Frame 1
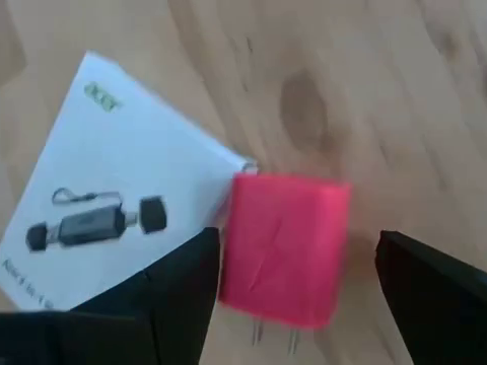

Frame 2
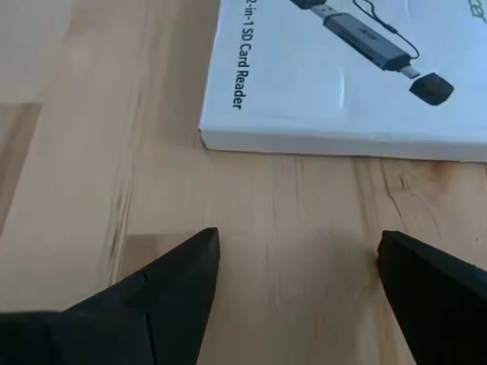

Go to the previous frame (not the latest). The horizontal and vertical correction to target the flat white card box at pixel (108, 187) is 74 millimetres to the left and 9 millimetres up.
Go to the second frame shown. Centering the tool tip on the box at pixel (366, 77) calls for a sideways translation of 25 millimetres to the right.
